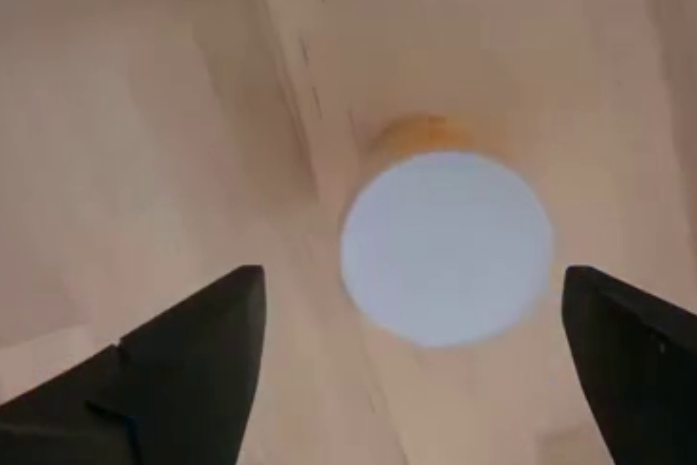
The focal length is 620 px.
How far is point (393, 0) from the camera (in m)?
0.183
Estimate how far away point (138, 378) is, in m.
0.065
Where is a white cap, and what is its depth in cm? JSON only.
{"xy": [446, 227], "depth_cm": 13.1}
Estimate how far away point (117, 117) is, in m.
0.195
